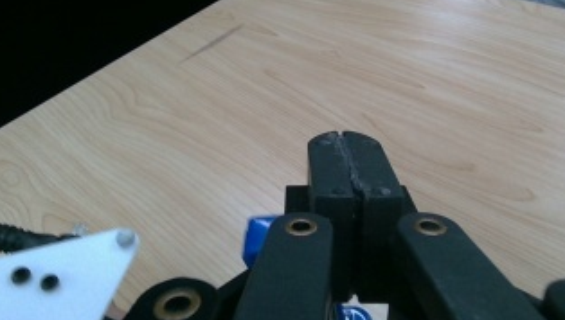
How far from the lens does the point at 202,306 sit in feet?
0.189

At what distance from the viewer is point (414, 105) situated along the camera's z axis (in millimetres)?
320

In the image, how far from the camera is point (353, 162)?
0.089m

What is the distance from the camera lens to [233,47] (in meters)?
0.424

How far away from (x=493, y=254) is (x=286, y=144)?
0.167 meters

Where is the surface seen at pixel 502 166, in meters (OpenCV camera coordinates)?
(0.156, 0.005, 0.266)

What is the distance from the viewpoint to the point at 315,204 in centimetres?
7.8

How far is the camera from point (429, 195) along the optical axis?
26.2 cm

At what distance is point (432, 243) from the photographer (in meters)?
0.065

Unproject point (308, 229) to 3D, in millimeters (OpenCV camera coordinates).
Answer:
(5, 13, 71)

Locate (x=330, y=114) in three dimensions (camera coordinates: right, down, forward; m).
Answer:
(0.041, -0.039, 0.331)

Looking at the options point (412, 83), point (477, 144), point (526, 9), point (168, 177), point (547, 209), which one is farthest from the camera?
point (526, 9)

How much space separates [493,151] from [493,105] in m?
0.052

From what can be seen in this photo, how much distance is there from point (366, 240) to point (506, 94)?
0.297 meters

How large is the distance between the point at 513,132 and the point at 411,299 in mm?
267

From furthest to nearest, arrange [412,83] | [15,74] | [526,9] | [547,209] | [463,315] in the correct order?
[15,74] > [526,9] > [412,83] > [547,209] > [463,315]

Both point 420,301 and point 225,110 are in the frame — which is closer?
point 420,301

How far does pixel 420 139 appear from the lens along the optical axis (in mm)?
296

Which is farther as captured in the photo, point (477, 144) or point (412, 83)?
point (412, 83)

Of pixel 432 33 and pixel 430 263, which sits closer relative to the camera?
pixel 430 263

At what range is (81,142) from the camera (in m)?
0.361

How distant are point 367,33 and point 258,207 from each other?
23.0 centimetres

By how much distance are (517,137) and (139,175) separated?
294 mm
